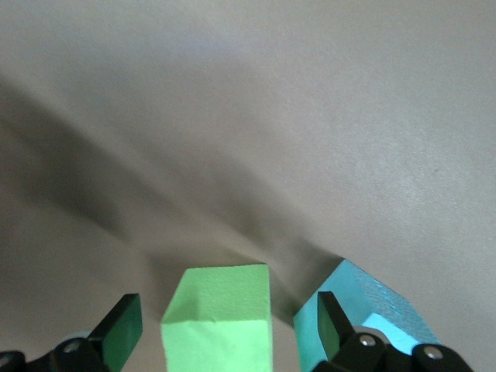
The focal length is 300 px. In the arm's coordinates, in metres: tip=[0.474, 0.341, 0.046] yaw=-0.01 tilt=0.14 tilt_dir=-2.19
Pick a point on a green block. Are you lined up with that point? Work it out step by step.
Green block: at (220, 313)
Spot straight below the gripper: (239, 254)
Gap right in the picture ~ -0.006 m
Gap up in the picture ~ -0.012 m
Picture right, in the arm's axes = (cos(yaw), sin(yaw)) = (cos(-0.01), sin(-0.01)) = (1.000, -0.010)
Picture up, in the arm's axes = (-sin(yaw), cos(yaw)) = (0.010, 1.000)
Move = gap right * picture right + gap up * picture up = -0.006 * (1.000, -0.010) + (-0.012) * (0.010, 1.000) = (-0.006, -0.012) m
Goal = tip + move = (0.474, 0.341) + (-0.006, -0.012) = (0.468, 0.329) m
Length of the move = sqrt((-0.006)**2 + (-0.012)**2) = 0.013 m
Lined up (within 0.02 m)? 0.013 < 0.02, so yes
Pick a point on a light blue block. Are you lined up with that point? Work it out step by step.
Light blue block: at (372, 310)
Spot straight below the gripper: (239, 254)
Gap right in the picture ~ 0.076 m
Gap up in the picture ~ -0.004 m
Picture right, in the arm's axes = (cos(yaw), sin(yaw)) = (cos(-0.01), sin(-0.01)) = (1.000, -0.010)
Picture up, in the arm's axes = (-sin(yaw), cos(yaw)) = (0.010, 1.000)
Move = gap right * picture right + gap up * picture up = 0.076 * (1.000, -0.010) + (-0.004) * (0.010, 1.000) = (0.076, -0.005) m
Goal = tip + move = (0.474, 0.341) + (0.076, -0.005) = (0.550, 0.336) m
Length of the move = sqrt(0.076**2 + (-0.005)**2) = 0.076 m
Lined up (within 0.02 m)? 0.076 >= 0.02, so no
